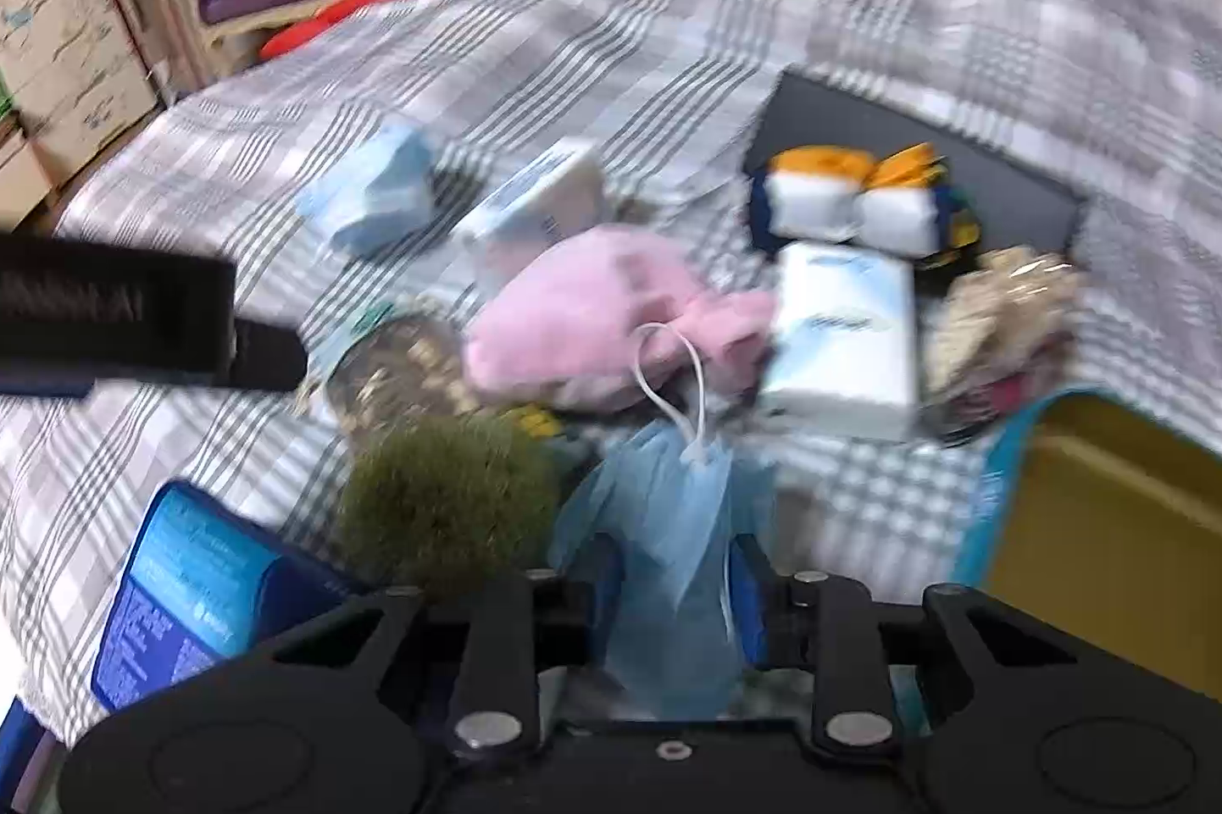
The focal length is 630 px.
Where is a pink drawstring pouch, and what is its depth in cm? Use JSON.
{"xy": [556, 342], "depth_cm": 20.7}
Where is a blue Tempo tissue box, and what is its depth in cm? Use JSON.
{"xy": [207, 583], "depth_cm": 14.7}
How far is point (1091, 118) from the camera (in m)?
0.352
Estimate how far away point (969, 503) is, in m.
0.205
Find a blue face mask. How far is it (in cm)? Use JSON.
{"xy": [654, 651], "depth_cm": 13.0}
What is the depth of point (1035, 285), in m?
0.192
